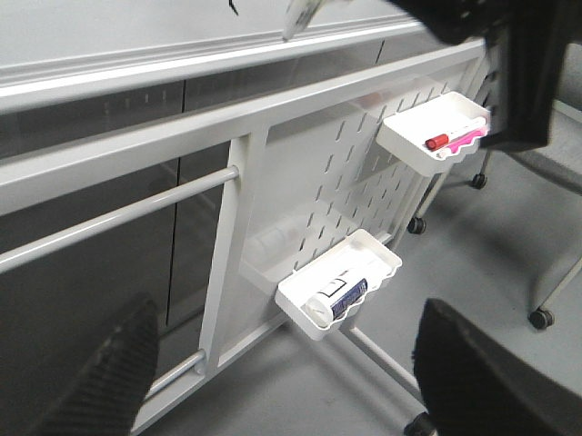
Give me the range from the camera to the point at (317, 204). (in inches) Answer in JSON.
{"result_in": 21.4}
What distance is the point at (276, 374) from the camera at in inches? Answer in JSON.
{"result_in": 40.6}
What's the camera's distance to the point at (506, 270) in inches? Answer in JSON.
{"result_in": 60.1}
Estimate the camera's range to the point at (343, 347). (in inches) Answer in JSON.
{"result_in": 44.3}
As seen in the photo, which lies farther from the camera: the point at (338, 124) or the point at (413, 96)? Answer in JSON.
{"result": "point at (413, 96)"}
